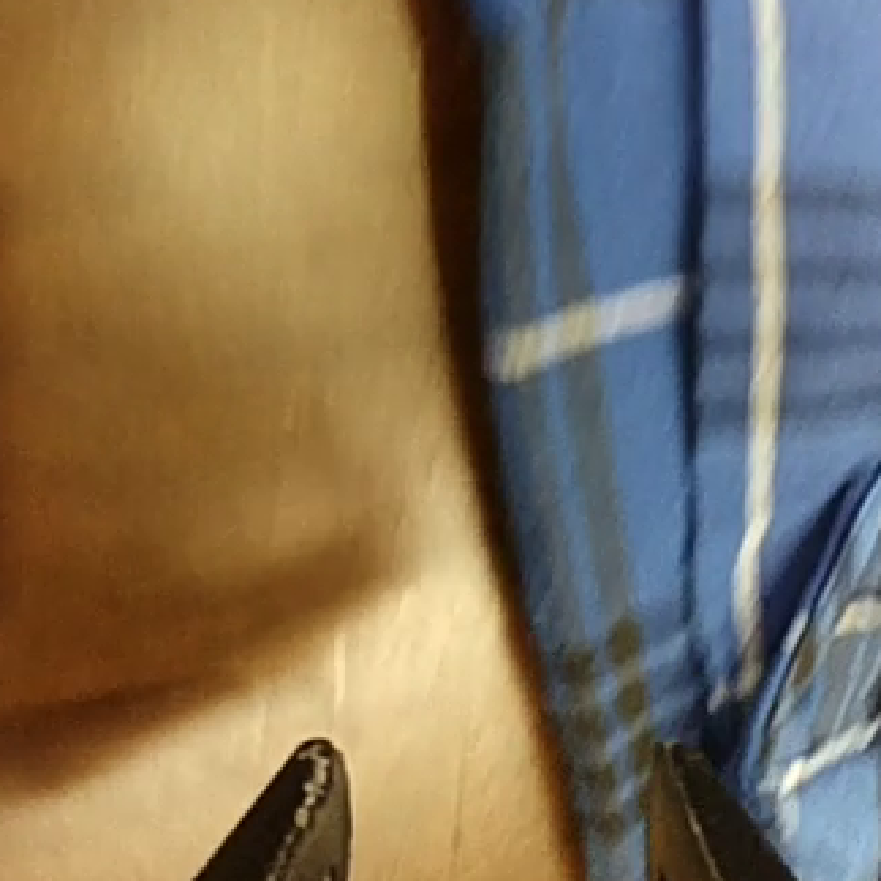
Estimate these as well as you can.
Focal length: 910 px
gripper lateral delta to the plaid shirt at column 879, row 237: 5.8 centimeters right
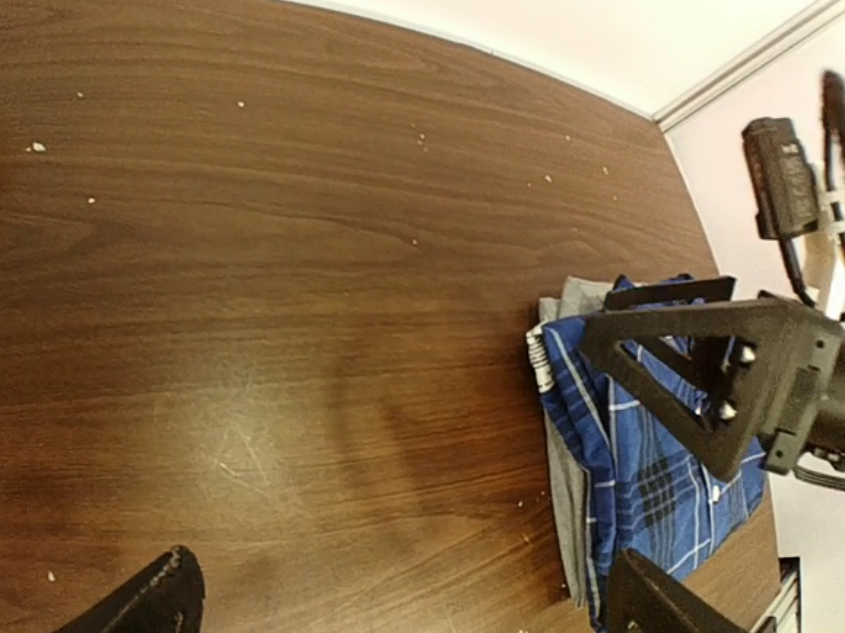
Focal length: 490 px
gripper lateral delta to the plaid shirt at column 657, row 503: 16.3 centimeters right
